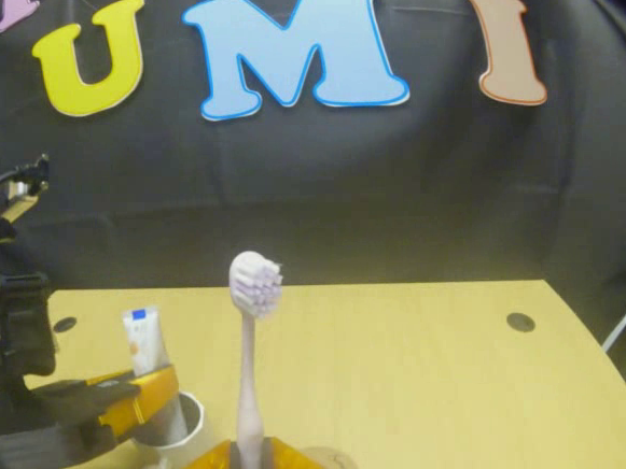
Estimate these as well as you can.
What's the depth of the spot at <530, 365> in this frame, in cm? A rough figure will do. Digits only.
38

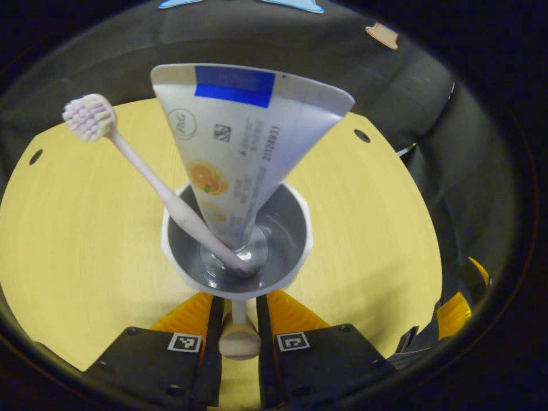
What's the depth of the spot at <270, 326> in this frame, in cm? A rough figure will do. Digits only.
8

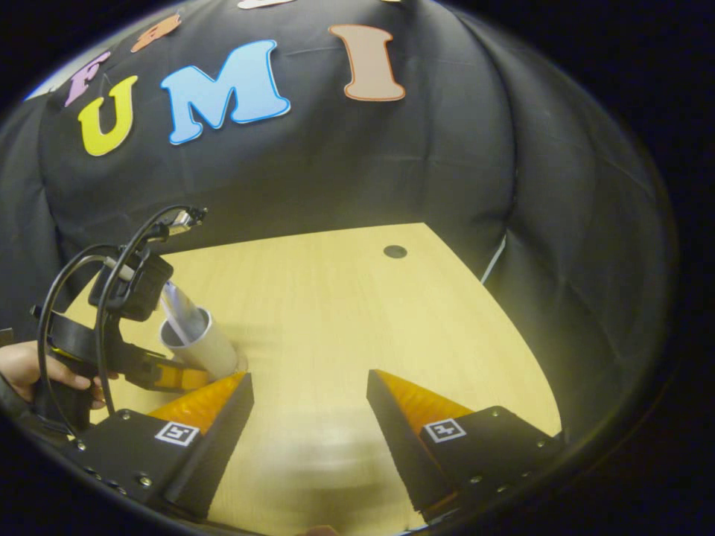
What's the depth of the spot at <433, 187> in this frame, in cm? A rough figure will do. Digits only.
57

